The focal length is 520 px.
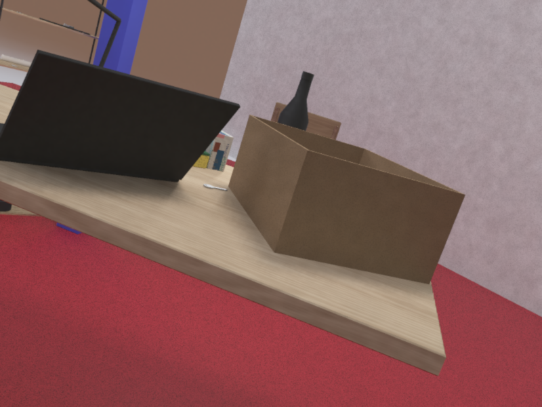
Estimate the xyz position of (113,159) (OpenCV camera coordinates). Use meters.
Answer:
(-0.287, -0.081, 0.941)

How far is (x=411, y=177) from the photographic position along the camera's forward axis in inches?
40.67

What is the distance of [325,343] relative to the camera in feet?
7.086

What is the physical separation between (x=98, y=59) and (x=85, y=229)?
1786 mm

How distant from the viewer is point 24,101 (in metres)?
0.762

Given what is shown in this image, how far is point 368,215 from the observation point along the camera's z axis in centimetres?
84.3

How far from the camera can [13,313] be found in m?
1.675

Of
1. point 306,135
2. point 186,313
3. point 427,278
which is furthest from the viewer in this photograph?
point 186,313

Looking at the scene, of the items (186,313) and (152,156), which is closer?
(152,156)

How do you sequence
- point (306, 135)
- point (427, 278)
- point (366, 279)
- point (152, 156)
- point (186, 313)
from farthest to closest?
point (186, 313), point (306, 135), point (152, 156), point (427, 278), point (366, 279)

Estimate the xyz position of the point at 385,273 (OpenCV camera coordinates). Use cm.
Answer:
(19.5, 12.0, 88.6)

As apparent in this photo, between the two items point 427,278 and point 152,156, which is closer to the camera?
point 427,278

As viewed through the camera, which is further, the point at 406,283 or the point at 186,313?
the point at 186,313

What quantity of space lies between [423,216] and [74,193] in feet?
1.855

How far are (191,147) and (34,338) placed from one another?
968mm

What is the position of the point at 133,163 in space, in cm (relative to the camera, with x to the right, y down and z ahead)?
(-25.8, -7.5, 97.3)

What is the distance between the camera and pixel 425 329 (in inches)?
27.57

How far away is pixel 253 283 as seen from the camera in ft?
2.238

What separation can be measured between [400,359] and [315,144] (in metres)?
0.652

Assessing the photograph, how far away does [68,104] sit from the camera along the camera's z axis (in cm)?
79.8

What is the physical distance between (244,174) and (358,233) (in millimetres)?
321

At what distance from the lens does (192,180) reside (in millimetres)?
1136

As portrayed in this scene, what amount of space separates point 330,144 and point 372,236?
1.343ft
